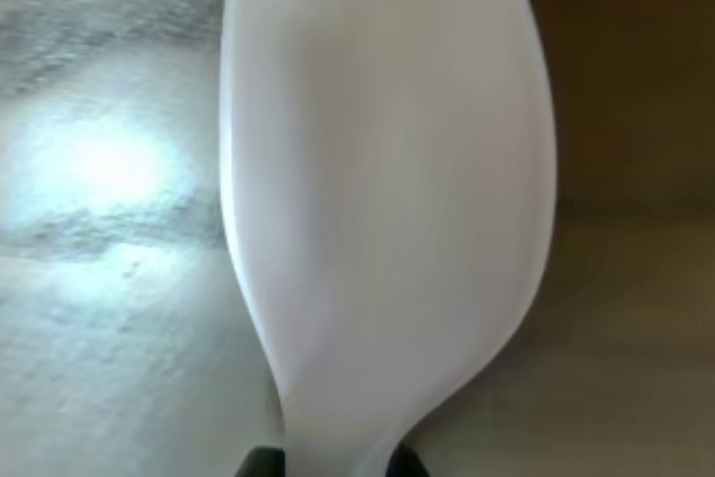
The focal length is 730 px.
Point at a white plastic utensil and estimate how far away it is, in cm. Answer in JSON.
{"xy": [388, 117], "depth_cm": 7.3}
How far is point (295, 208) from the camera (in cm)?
7.9
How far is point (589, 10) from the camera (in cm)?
6.9
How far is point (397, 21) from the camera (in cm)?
6.8
